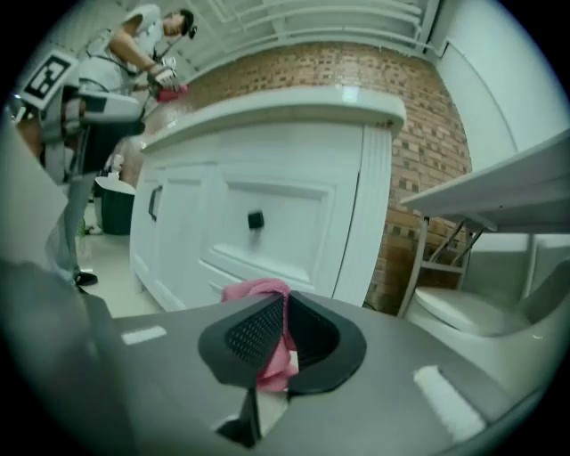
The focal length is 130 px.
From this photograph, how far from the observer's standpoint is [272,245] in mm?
231

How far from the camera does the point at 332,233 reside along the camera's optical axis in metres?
0.20

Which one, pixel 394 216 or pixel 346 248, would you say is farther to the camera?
pixel 394 216

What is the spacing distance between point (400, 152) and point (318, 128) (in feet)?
2.18

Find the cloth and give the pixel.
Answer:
(268, 289)

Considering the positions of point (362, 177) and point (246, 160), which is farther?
point (246, 160)

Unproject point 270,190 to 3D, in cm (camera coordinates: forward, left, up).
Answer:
(23.0, 2.8, 6.3)

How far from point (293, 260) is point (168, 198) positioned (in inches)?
16.60

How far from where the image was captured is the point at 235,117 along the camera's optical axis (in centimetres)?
22.7

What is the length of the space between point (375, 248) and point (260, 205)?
0.659 ft

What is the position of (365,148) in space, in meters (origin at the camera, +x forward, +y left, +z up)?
(0.180, -0.127, 0.125)

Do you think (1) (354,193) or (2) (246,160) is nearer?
(1) (354,193)

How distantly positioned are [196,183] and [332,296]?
0.38m

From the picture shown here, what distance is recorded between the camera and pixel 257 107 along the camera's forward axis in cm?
19.9

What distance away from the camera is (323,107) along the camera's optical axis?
171 millimetres

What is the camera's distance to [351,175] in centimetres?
18.8

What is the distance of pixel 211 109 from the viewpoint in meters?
0.24

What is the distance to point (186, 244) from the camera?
0.983 feet
